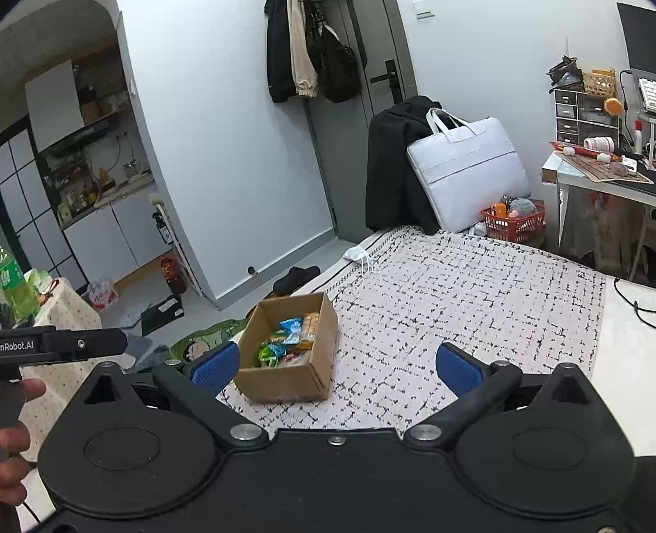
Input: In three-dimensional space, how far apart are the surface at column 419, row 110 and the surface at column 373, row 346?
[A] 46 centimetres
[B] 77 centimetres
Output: B
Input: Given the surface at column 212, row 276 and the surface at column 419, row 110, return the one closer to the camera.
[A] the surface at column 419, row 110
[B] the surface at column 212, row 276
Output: A
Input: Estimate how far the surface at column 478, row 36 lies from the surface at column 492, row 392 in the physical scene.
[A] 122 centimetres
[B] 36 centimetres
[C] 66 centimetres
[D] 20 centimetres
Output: A
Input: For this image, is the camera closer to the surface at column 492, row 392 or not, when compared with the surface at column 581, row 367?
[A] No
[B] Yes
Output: B
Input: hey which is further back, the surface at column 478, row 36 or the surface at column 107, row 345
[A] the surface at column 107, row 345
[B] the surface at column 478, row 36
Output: B
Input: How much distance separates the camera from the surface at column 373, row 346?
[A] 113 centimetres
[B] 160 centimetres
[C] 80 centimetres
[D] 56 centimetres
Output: D
